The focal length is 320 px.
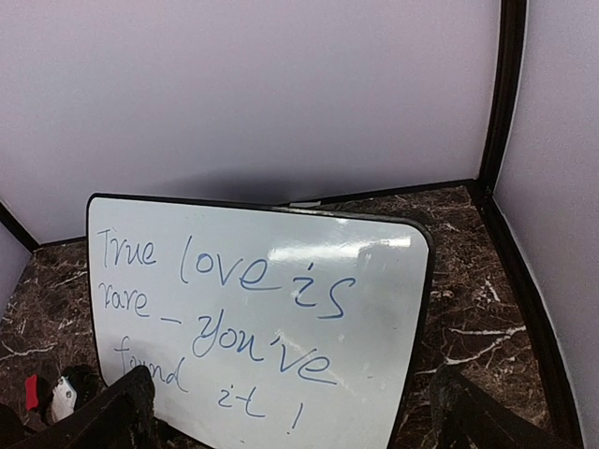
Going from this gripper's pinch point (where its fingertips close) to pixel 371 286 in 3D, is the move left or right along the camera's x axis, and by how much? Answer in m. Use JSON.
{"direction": "right", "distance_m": 0.060}

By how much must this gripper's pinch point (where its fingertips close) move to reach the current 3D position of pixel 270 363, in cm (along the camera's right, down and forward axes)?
(-1.9, 7.4, 18.0)

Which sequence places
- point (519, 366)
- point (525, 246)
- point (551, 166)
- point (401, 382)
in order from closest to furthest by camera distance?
1. point (401, 382)
2. point (519, 366)
3. point (551, 166)
4. point (525, 246)

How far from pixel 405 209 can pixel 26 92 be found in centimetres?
75.0

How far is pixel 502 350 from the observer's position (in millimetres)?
341

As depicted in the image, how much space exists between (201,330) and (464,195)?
1.637 feet

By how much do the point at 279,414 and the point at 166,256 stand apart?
196 mm

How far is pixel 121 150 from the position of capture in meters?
0.541

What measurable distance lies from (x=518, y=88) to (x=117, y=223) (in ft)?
2.049

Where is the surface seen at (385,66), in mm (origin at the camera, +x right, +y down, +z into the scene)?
(141, -237, 428)

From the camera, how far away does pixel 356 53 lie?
0.415 meters

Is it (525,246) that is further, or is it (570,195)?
(525,246)

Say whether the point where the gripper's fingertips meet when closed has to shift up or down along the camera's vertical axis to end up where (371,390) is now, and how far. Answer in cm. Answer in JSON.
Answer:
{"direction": "down", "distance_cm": 8.5}

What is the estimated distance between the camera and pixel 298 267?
258mm

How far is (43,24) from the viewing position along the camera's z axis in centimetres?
34.5

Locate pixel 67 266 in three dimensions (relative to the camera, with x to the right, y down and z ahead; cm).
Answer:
(-53.5, 9.8, 63.8)

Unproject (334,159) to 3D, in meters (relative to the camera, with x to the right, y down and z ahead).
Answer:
(0.077, -0.116, 0.554)

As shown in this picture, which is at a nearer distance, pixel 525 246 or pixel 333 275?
pixel 333 275

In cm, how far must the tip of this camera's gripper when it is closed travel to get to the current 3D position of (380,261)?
15.5

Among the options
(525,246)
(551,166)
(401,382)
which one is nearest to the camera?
(401,382)

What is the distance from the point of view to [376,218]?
0.763 ft

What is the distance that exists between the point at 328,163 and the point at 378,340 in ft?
1.257

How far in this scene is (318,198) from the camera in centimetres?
62.0

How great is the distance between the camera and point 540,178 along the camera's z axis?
39.2cm

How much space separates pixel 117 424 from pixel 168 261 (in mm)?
260

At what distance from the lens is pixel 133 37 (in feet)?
1.277
